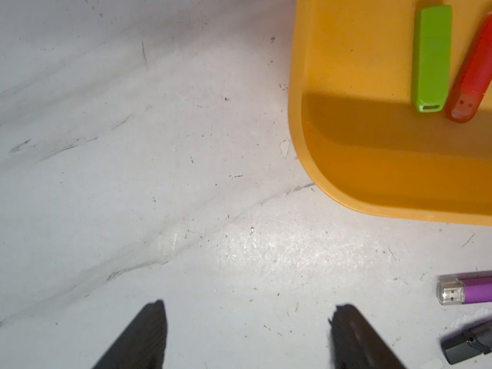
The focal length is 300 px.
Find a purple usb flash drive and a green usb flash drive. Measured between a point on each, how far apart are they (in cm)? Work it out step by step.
Purple usb flash drive: pixel (477, 289), depth ~ 22.1 cm
Green usb flash drive: pixel (432, 40), depth ~ 18.1 cm
Gap across the image ~ 16.7 cm
Depth gap = 22.1 - 18.1 = 4.0 cm
Distance = sqrt(gap across the image**2 + depth gap**2) = sqrt(16.7**2 + 4.0**2) = 17.2 cm
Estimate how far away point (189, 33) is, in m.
0.192
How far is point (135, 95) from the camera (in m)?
0.200
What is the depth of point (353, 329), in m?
0.084
